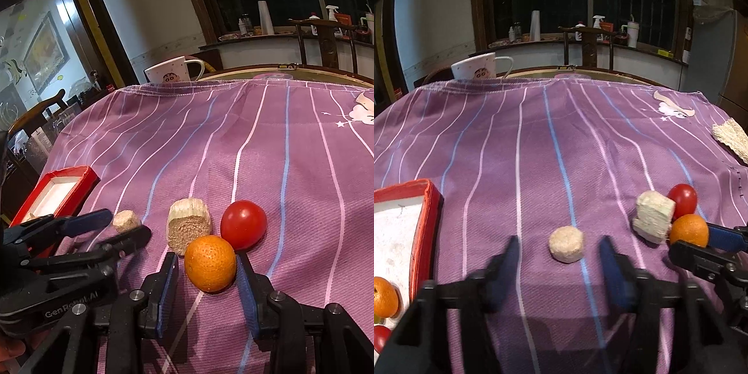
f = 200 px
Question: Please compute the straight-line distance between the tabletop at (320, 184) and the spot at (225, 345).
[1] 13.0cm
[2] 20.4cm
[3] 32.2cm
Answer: [1] 13.0cm

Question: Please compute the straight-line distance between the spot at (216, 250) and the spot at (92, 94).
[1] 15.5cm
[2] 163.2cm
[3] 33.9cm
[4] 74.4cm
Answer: [2] 163.2cm

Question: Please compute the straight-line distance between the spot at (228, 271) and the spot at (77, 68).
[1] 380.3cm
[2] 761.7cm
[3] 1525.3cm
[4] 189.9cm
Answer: [4] 189.9cm

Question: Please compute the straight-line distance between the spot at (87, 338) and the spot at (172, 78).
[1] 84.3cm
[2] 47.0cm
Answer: [2] 47.0cm

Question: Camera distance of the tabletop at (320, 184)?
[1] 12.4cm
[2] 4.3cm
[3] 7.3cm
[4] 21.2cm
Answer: [1] 12.4cm

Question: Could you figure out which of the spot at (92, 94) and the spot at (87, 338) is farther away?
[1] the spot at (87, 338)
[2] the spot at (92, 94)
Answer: [2] the spot at (92, 94)

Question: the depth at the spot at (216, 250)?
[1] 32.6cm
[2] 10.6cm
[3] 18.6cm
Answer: [2] 10.6cm

